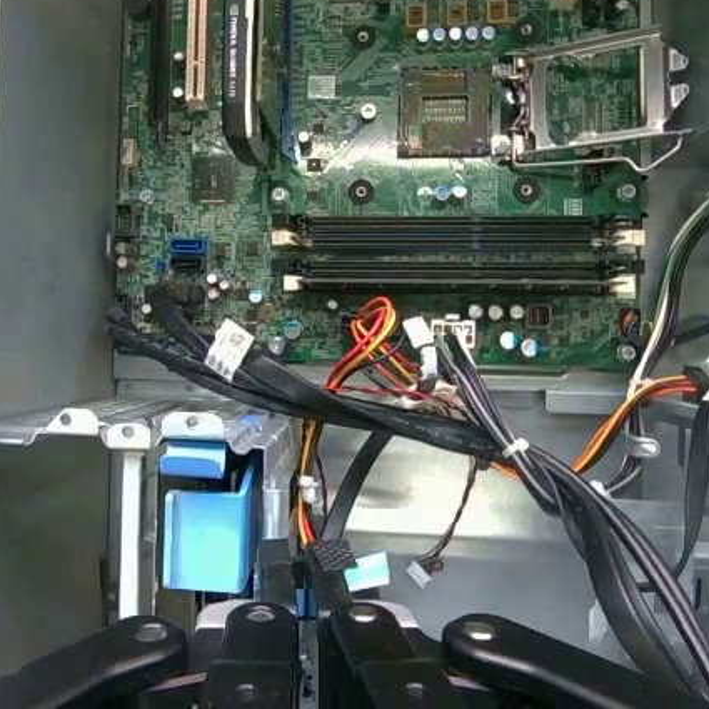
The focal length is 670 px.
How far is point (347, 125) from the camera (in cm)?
31.6
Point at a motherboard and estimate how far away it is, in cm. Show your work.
Position in the image: (322, 104)
Opposite edges: (122, 138), (591, 138)
Span in pixels = 591 - 122 = 469 px
True span ≈ 21.8 cm
Distance = focal length × true span / span in pixels = 670 × 21.8 / 469 = 31.1 cm
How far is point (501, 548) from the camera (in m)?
0.32
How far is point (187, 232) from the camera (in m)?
0.33
